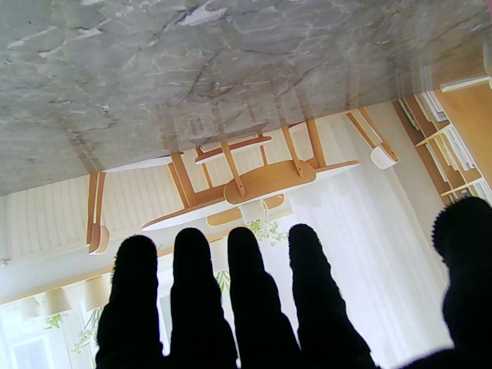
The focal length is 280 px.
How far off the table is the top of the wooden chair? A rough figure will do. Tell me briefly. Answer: It reaches 5 in.
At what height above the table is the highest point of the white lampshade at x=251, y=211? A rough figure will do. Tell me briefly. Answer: It reaches 6 in.
